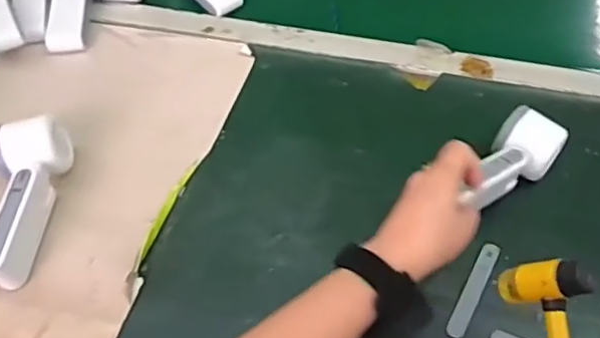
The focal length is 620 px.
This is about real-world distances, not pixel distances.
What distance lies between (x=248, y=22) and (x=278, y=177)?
0.802 ft

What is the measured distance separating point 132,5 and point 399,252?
519 millimetres

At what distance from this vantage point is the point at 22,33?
0.757 meters

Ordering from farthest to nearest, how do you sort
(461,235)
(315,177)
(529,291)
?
(315,177) > (461,235) > (529,291)

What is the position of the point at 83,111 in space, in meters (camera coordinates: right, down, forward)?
(-0.221, -0.059, 0.684)

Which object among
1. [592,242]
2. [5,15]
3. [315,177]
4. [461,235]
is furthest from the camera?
[5,15]

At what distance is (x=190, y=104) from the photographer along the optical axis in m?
0.685

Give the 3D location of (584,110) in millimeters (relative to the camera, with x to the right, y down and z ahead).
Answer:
(312, -64, 639)

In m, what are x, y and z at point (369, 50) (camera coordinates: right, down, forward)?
(0.085, -0.139, 0.721)

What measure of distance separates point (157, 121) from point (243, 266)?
0.661 feet

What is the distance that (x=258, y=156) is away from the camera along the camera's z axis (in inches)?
25.18

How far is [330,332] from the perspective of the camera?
1.335ft

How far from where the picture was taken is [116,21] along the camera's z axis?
0.780 m

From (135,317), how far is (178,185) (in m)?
0.138

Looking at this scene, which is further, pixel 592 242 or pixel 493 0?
pixel 493 0

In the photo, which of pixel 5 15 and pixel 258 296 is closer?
pixel 258 296

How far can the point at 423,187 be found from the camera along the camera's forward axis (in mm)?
472

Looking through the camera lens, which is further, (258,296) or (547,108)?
(547,108)

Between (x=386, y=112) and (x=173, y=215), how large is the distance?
24.2 cm

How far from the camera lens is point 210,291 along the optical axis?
548 mm

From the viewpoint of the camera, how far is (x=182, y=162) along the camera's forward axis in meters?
0.636

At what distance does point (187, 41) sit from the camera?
2.467 feet

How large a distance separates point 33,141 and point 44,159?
0.74 inches
